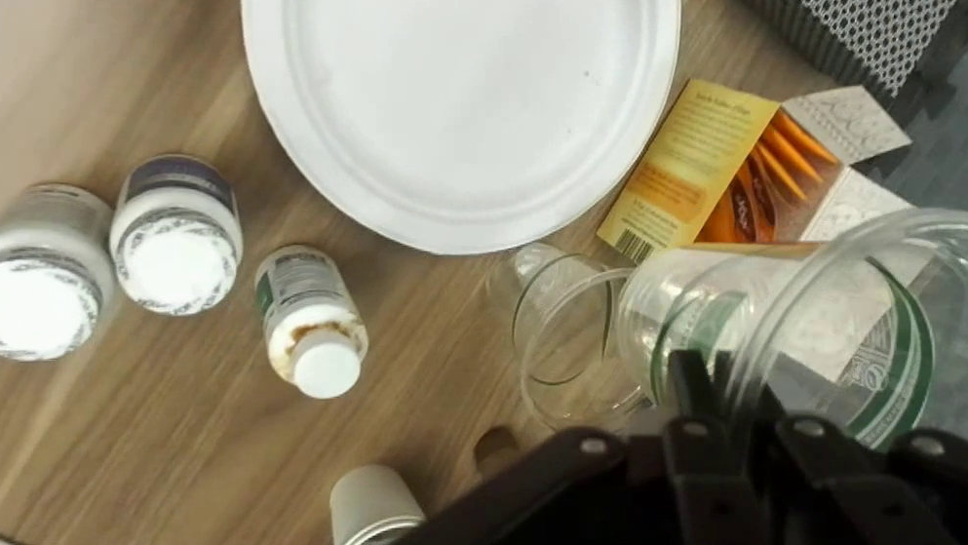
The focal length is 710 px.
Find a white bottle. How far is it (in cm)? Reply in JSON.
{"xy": [312, 324], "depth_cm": 30.6}
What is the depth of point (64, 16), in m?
0.287
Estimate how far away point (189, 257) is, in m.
0.266
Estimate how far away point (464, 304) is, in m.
0.424
